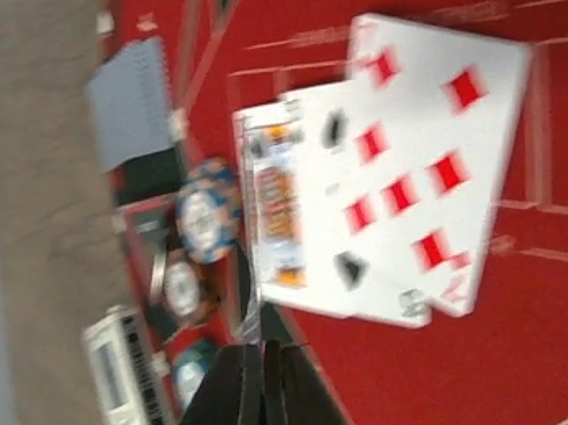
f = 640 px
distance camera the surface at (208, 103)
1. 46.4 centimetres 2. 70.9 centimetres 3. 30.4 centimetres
3. 30.4 centimetres
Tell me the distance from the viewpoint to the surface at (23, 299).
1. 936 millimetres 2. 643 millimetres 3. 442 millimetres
2. 643 millimetres
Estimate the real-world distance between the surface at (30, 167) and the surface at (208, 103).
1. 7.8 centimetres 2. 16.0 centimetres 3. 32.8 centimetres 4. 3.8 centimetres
3. 32.8 centimetres
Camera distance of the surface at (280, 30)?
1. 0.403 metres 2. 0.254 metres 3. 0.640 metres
2. 0.254 metres
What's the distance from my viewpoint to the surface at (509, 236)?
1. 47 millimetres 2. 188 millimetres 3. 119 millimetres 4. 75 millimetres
2. 188 millimetres
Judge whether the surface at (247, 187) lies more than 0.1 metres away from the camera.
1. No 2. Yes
2. Yes
